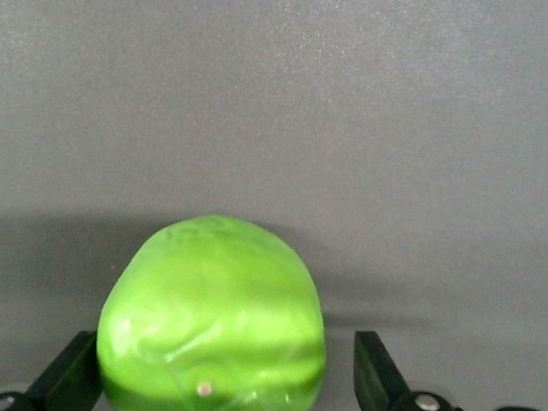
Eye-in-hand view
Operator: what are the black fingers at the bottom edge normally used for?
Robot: they're used for gripping and picking things up.
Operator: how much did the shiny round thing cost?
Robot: i can't tell its price from the photo.
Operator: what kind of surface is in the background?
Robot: a plain grey surface
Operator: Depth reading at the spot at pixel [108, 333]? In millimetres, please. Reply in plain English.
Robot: Close to 123 millimetres.
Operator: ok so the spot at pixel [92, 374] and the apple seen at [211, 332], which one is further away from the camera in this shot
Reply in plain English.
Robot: I think the spot at pixel [92, 374].
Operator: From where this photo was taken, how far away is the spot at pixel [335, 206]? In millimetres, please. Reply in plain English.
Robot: About 189 millimetres from the camera.
